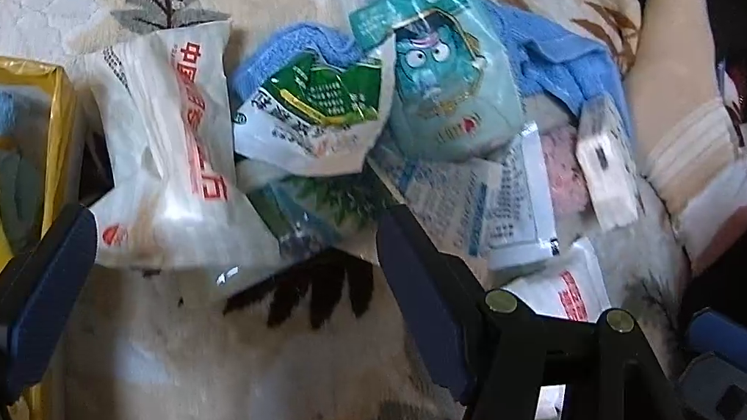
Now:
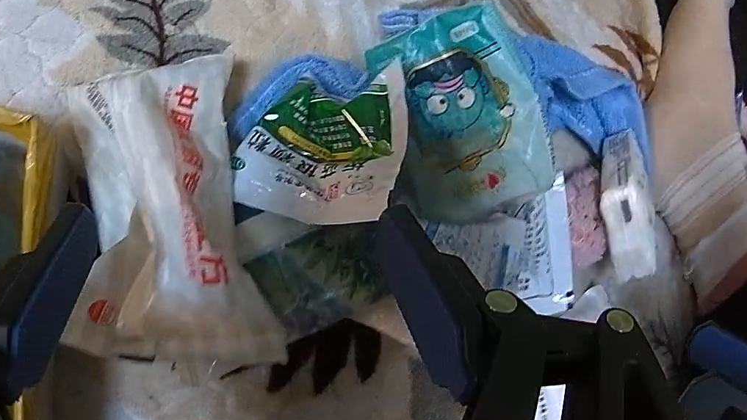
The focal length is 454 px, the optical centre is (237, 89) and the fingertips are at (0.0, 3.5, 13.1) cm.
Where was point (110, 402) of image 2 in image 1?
[119, 337]
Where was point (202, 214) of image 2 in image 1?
[204, 144]
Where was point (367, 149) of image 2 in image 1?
[357, 114]
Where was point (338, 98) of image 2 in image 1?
[335, 67]
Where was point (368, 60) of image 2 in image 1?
[352, 23]
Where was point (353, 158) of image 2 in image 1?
[344, 122]
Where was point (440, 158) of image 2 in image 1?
[419, 107]
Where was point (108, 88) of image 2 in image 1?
[121, 48]
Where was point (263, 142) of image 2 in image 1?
[264, 102]
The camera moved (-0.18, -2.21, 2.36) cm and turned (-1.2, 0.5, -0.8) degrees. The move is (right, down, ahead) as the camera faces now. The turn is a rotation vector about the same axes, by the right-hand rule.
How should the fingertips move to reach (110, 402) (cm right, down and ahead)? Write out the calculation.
In image 1: (119, 337)
Lens distortion: too large to triangulate
Depth ≈ 13.6 cm
Right of the camera ≈ -4.8 cm
Down from the camera ≈ 11.8 cm
Offset = (right, down, depth) − fingertips = (-4.8, 11.8, 13.6) − (0.0, 3.5, 13.1) = (-4.8, 8.3, 0.5) cm
Is that point where the fingertips would close? no
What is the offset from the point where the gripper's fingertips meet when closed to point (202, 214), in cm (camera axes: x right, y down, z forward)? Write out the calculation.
In image 1: (204, 144)
Lens distortion: small
Without the rotation = (204, 144) rotated by (1.2, -0.5, 0.8) degrees = (199, 134)
Shift in y = 134 − 214 = -80 px
Pixels from centre = 134 − 89 = 45 px
Depth = (focal length × move down − pixels from centre × move ahead) ÷ shift = (454 × (-2.21) − 45 × 2.36) ÷ (-80) = (-1003.34 − 106.2) ÷ (-80) = -1109.54 ÷ (-80) = 13.9 cm
Right of the camera ≈ -1.1 cm
Down from the camera ≈ 4.0 cm
Offset = (right, down, depth) − fingertips = (-1.1, 4.0, 13.9) − (0.0, 3.5, 13.1) = (-1.1, 0.5, 0.8) cm
Is that point where the fingertips would close? maybe
